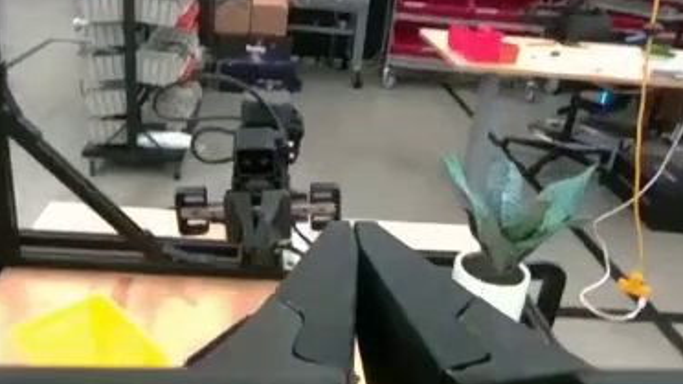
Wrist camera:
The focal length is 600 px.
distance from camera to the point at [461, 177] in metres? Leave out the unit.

0.78

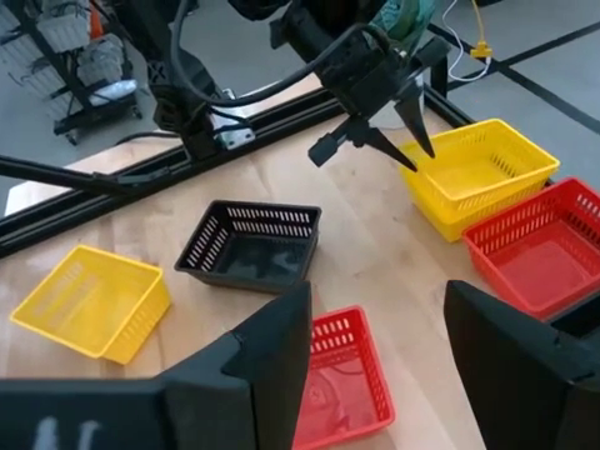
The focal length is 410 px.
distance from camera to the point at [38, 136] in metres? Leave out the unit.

2.63

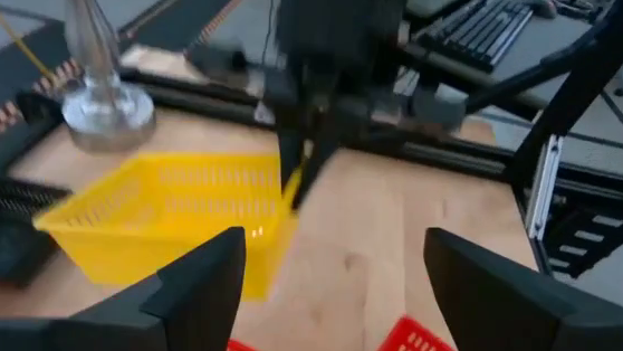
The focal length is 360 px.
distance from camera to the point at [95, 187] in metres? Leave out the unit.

0.25

